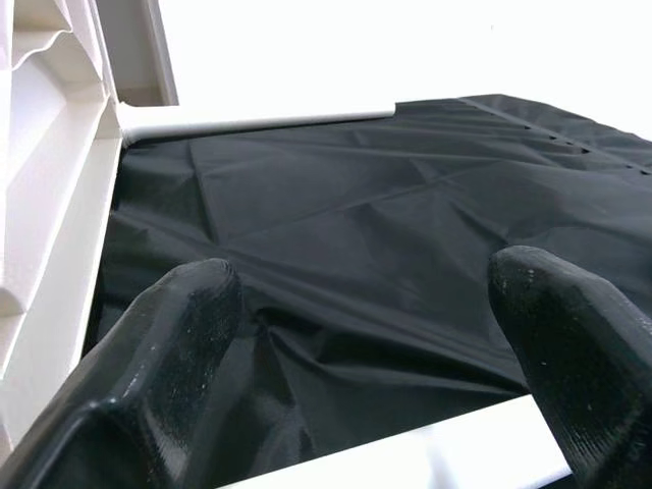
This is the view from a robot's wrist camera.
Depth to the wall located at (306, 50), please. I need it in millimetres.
613 millimetres.

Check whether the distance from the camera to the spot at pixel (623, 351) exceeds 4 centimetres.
Yes.

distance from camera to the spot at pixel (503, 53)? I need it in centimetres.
74.7 centimetres.

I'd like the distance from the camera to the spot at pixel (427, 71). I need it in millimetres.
710 millimetres.

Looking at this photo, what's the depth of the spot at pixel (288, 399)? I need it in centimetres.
20.5 centimetres.

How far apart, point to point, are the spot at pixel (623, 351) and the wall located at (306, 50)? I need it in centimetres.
63.6 centimetres.

